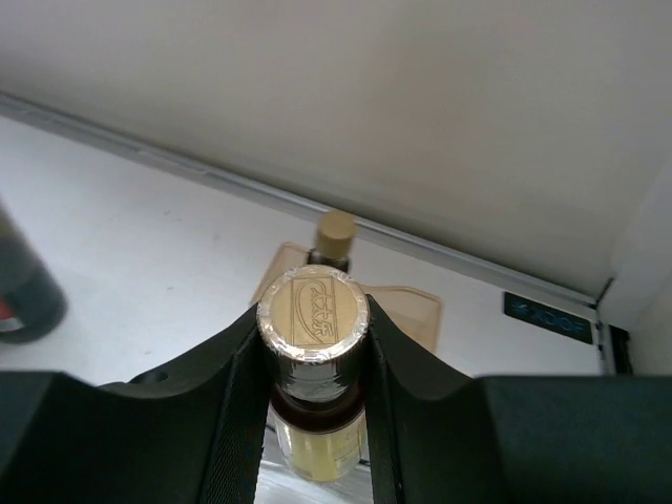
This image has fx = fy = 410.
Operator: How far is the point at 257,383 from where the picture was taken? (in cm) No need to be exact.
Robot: About 11 cm.
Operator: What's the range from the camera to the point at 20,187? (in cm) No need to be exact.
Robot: About 45 cm.
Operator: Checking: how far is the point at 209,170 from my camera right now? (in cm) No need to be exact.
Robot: About 54 cm.
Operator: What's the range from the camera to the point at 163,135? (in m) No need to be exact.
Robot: About 0.54 m.
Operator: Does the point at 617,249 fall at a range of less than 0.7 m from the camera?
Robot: Yes.
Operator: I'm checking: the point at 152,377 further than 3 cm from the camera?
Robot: Yes.
